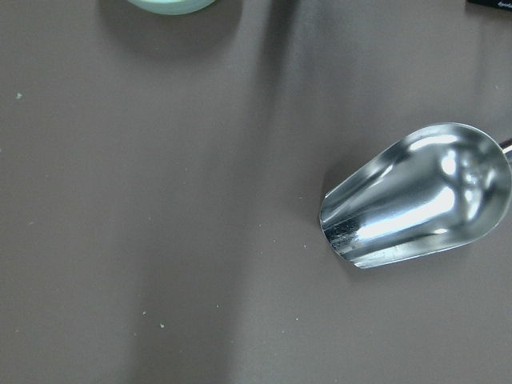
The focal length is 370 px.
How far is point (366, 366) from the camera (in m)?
0.32
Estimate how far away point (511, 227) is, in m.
0.32
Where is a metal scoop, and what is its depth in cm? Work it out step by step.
Position in the image: (420, 196)
Endpoints: (405, 137), (432, 253)
Apparent size = sqrt((432 - 405)^2 + (253 - 137)^2) = 119 px
True size: about 9.4 cm
Depth = focal length * true size / apparent size = 370 * 9.4 / 119 = 29.2 cm
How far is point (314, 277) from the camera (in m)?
0.32
